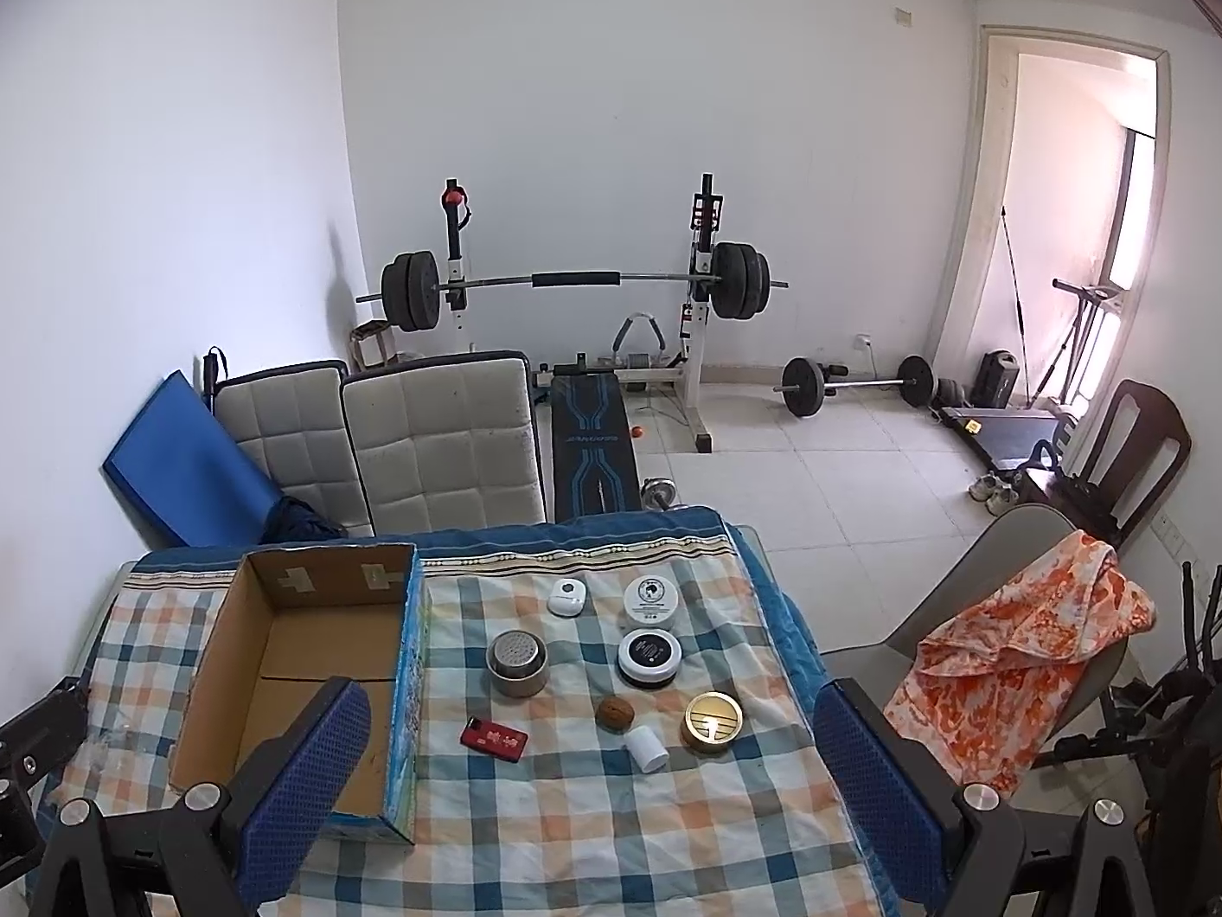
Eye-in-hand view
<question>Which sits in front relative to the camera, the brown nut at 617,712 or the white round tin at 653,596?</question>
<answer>the brown nut</answer>
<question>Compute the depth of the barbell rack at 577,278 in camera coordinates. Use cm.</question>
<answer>187.9 cm</answer>
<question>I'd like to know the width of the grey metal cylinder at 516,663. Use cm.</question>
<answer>6.8 cm</answer>
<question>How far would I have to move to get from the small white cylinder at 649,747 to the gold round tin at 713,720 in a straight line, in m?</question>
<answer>0.077 m</answer>
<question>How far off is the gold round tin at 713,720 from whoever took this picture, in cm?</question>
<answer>53.8 cm</answer>
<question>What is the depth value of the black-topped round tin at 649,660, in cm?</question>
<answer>59.9 cm</answer>
